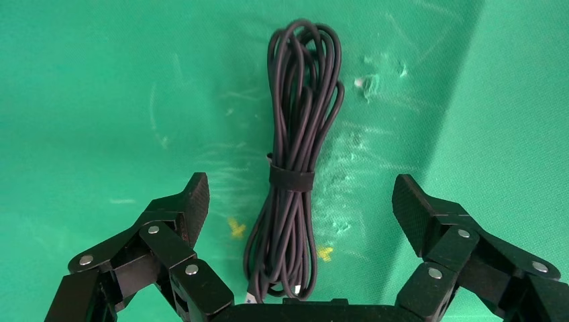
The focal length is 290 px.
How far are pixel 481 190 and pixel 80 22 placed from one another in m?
0.287

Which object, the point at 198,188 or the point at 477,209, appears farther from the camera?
the point at 477,209

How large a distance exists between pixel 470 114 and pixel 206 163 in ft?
0.579

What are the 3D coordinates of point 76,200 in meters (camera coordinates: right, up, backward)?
(-0.152, -0.027, -0.212)

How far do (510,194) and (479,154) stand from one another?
3.6 cm

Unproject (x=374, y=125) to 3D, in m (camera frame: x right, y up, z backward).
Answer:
(0.058, 0.026, -0.190)

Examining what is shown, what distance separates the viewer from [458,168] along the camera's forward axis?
192 mm

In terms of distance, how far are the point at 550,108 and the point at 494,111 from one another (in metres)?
0.034

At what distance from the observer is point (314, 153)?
0.180 meters

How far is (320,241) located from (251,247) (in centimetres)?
4.9

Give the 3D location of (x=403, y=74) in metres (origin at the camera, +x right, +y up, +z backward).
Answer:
(0.075, 0.057, -0.184)

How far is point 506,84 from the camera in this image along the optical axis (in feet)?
0.594

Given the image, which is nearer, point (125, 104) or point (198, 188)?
point (198, 188)

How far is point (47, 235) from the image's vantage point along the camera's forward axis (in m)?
0.218

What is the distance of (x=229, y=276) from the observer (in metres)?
0.216

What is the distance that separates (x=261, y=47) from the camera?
0.186 metres

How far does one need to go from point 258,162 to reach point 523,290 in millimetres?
148

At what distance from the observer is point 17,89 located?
0.199 meters

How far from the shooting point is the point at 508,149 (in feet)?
0.617

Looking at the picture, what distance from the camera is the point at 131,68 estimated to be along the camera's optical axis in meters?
0.193
